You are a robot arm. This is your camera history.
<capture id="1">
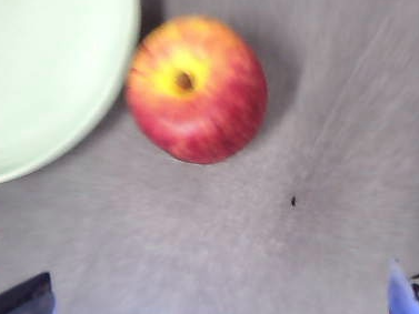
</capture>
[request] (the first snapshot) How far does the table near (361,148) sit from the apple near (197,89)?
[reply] 107 mm.
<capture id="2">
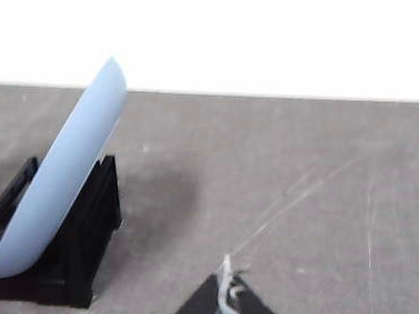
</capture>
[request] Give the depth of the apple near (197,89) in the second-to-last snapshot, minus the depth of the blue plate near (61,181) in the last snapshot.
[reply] -80 mm.
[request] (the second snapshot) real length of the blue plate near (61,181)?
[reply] 174 mm.
